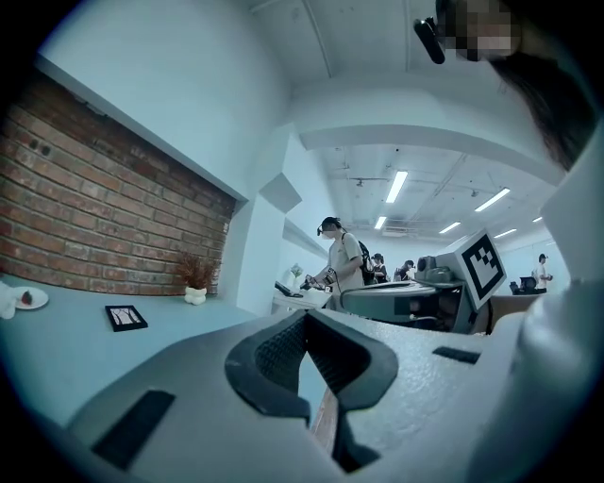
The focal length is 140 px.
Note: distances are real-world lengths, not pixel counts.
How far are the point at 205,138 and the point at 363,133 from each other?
1.146 meters

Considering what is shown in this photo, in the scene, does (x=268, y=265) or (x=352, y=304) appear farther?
(x=268, y=265)

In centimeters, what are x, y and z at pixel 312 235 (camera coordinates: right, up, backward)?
(15.6, 7.8, -224.3)

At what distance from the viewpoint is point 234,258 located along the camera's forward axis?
859mm

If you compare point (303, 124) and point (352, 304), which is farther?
point (303, 124)

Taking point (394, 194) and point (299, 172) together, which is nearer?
point (299, 172)

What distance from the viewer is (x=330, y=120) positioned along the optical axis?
100.4 cm

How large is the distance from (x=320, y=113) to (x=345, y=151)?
1466 mm

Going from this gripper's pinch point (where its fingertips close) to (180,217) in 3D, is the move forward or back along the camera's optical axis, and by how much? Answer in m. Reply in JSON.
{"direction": "forward", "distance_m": 0.503}

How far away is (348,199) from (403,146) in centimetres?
200.5

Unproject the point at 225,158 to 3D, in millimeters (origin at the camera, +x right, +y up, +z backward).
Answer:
(-448, 475, -694)

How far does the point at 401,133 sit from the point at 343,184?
2.410 m

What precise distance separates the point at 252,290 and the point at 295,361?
3.070 feet

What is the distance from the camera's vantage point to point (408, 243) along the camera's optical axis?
4.556 m

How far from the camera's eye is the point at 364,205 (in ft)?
13.055

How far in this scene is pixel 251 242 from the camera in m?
0.902

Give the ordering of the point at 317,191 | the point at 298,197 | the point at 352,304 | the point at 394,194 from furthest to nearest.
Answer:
the point at 394,194
the point at 317,191
the point at 298,197
the point at 352,304

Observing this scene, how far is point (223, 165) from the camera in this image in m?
0.692

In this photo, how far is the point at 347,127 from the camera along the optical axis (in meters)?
0.953

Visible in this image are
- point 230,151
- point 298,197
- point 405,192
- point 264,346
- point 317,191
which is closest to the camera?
point 264,346

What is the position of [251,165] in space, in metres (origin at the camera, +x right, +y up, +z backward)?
(-0.362, 0.527, -0.904)

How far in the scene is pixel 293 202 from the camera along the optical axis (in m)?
1.204

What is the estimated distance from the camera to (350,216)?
4781 mm

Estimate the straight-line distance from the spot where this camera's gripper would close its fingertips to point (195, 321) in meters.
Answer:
0.576

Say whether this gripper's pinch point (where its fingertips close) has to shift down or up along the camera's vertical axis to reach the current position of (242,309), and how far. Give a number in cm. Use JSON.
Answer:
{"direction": "down", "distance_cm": 31.9}

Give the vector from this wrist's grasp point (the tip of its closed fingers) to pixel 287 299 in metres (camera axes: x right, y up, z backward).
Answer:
(-0.140, -0.447, -1.035)

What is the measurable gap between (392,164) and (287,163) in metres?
2.565
